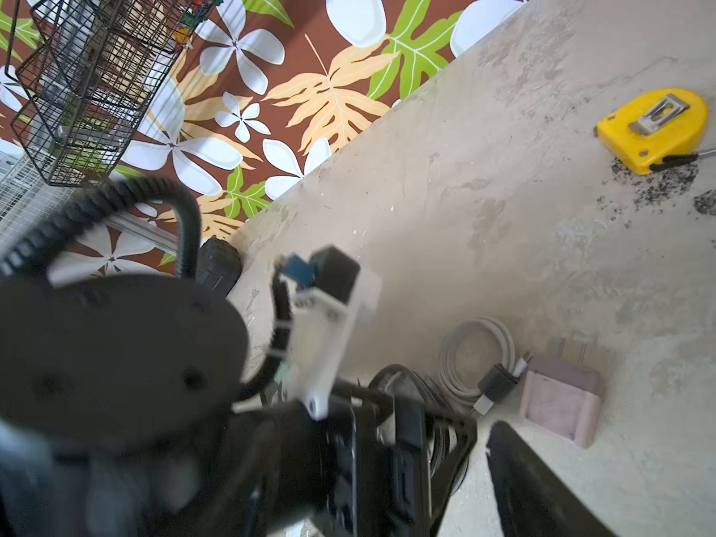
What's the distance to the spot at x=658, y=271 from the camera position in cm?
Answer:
19.2
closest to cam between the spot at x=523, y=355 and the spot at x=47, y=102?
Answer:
spot at x=523, y=355
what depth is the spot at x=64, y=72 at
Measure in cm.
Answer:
51.9
